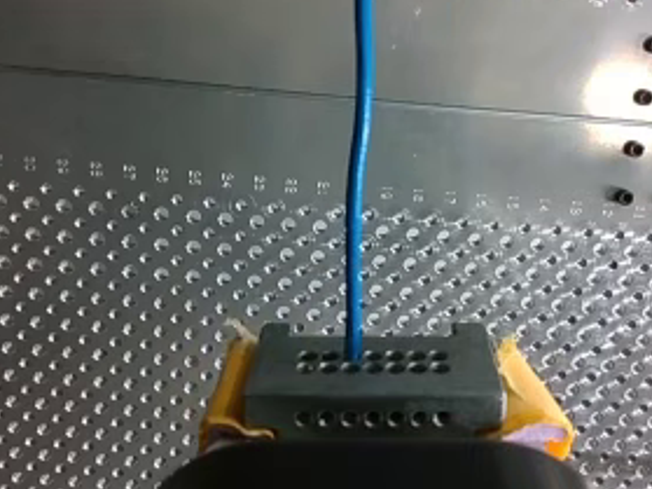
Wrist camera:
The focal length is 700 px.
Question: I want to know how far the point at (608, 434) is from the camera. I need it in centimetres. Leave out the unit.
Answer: 48.2

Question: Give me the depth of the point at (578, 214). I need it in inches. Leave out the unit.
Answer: 17.3

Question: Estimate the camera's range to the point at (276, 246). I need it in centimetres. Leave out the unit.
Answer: 45.3

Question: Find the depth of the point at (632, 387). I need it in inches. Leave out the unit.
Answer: 18.5

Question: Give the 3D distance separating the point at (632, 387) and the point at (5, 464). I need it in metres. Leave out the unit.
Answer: 0.441

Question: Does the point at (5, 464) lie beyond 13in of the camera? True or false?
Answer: True

